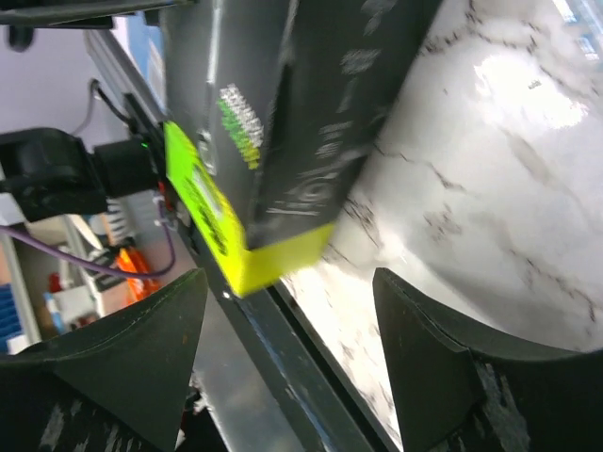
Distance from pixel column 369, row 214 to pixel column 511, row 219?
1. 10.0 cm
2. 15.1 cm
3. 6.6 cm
3. 6.6 cm

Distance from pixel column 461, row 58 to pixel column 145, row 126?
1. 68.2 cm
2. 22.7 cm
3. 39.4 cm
3. 39.4 cm

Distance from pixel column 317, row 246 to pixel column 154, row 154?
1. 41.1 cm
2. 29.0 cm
2. 29.0 cm

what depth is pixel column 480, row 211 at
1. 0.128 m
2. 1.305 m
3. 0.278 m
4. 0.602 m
1. 0.128 m

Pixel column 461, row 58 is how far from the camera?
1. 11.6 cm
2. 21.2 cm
1. 11.6 cm

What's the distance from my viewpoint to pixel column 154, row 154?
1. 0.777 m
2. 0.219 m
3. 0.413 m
3. 0.413 m

